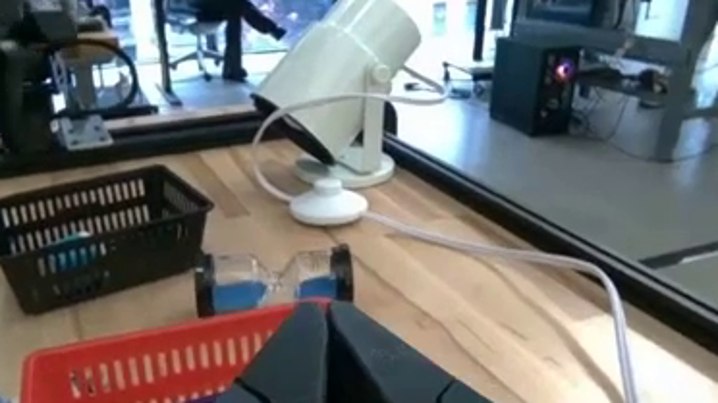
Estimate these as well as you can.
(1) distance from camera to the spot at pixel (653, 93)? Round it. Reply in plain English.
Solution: Roughly 3.3 m from the viewpoint.
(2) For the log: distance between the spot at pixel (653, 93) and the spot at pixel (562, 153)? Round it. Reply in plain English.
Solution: The distance is about 0.5 m.
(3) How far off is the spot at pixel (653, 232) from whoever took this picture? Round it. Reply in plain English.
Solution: Somewhere near 2.5 m.
